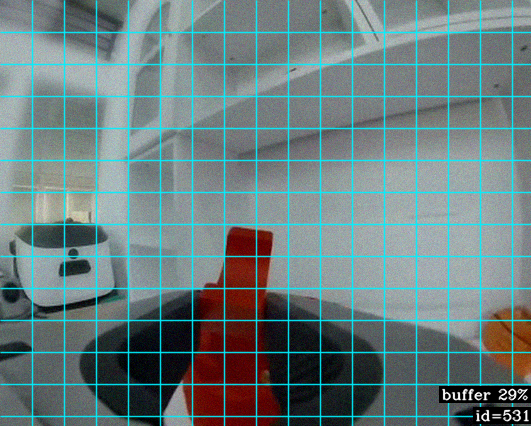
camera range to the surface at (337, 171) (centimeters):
43.1
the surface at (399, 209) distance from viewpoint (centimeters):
37.2
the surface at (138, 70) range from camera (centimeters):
46.1
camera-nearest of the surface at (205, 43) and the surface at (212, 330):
surface at (212, 330)
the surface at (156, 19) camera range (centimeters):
43.5
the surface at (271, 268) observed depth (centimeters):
52.5
